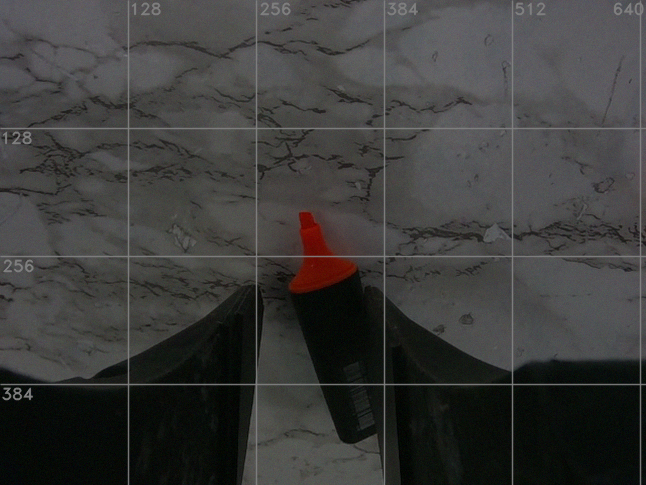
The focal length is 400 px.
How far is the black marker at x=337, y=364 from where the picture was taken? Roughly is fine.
It's roughly 147 millimeters from the lens.
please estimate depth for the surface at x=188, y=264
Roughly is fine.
Approximately 160 millimeters.
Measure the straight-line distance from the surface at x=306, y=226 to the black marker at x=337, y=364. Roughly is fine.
About 52 millimeters apart.
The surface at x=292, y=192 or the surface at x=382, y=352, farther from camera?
Farther: the surface at x=292, y=192
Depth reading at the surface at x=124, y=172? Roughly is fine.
Somewhere near 150 millimeters.
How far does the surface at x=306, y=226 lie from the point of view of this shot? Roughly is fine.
It's about 147 millimeters away.
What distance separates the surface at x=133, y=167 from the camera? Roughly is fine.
About 150 millimeters.
